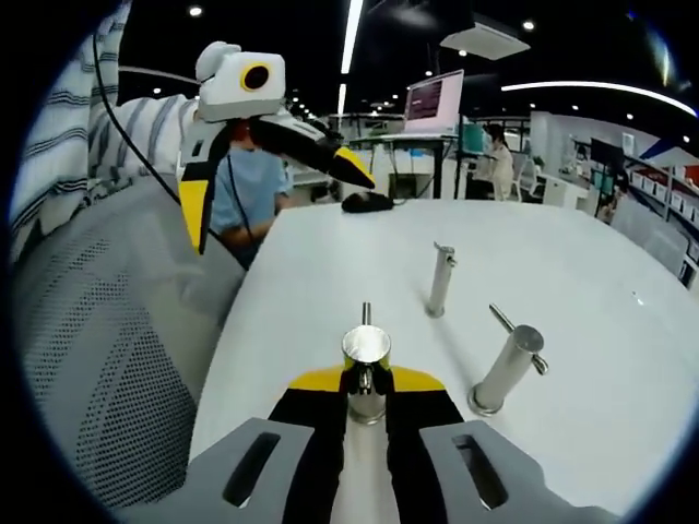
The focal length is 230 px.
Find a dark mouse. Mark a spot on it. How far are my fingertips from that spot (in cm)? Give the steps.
Where the fingertips would meet: pixel (367, 371), depth ≈ 12.5 cm
Dark mouse: pixel (367, 202), depth ≈ 46.5 cm
Ahead = object depth − fingertip depth = 46.5 − 12.5 = 34.0 cm
Right of the fingertips ≈ 0.9 cm
Down from the fingertips ≈ -19.3 cm
Straight-line distance = √(ahead² + right² + down²) = √(34.0² + 0.9² + (-19.3)²) = 39.1 cm
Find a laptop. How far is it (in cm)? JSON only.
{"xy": [433, 104], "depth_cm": 64.0}
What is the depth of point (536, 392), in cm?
11.3
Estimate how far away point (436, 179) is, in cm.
85.1
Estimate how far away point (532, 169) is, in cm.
246.6
